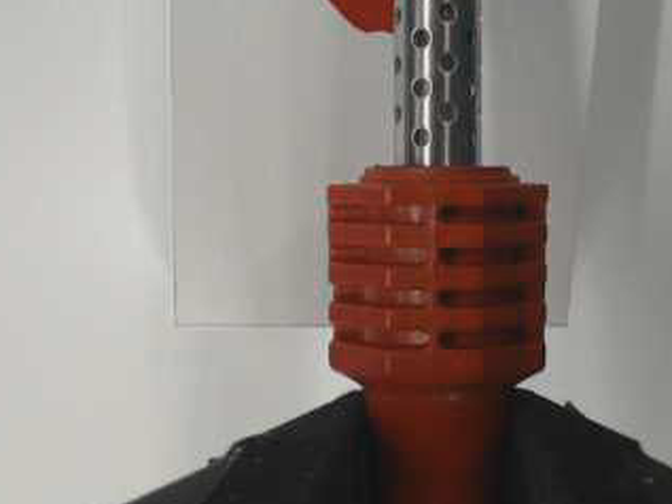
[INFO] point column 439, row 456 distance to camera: 15 centimetres
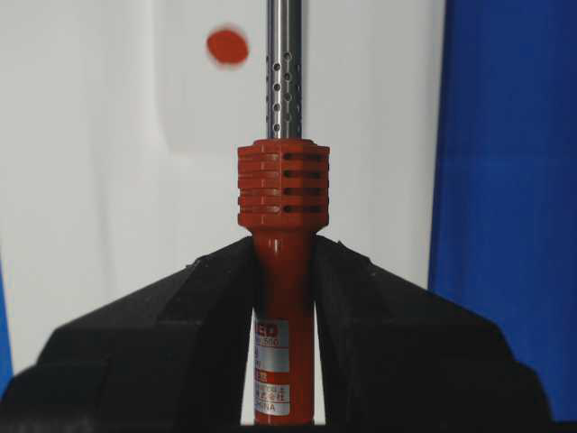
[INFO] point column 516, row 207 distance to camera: 33 centimetres
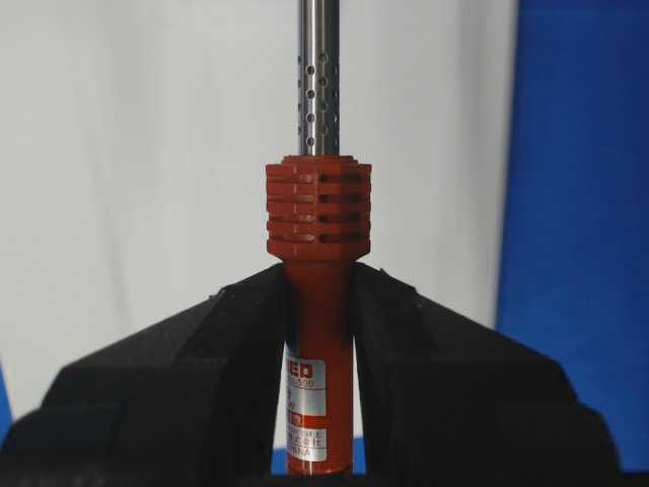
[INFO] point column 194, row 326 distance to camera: 10 centimetres
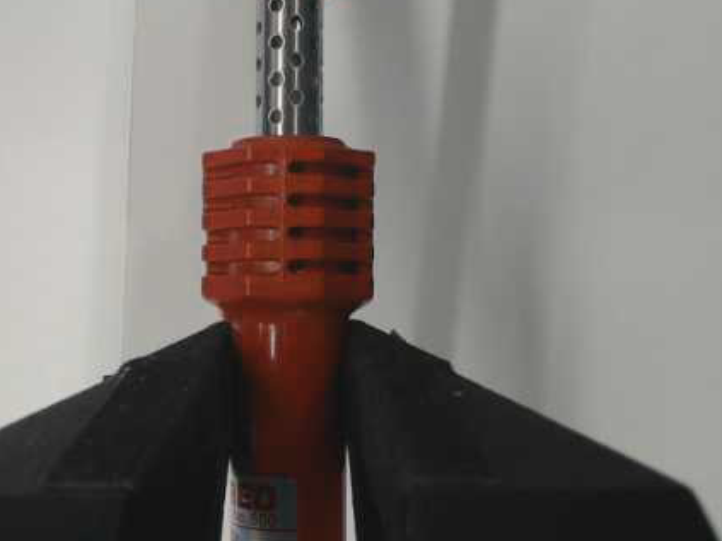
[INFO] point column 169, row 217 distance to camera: 20 centimetres
